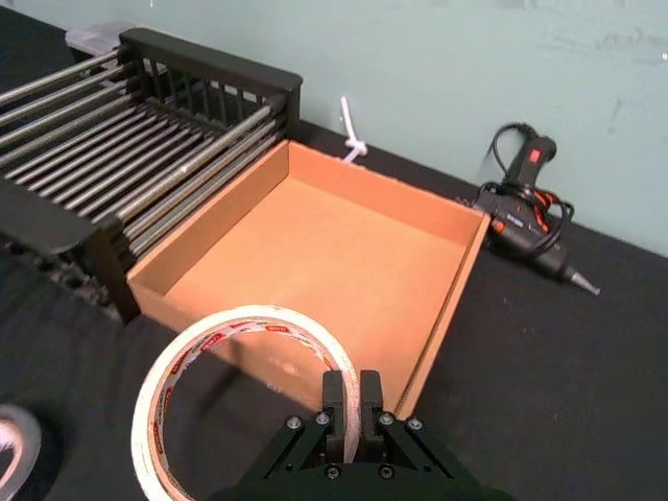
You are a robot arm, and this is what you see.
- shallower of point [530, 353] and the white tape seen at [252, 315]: the white tape seen at [252, 315]
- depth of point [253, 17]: 453 mm
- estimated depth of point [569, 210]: 346 mm
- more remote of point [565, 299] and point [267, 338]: point [565, 299]
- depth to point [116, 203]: 363 mm
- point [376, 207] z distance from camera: 384 mm
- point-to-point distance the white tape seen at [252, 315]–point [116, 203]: 246 mm
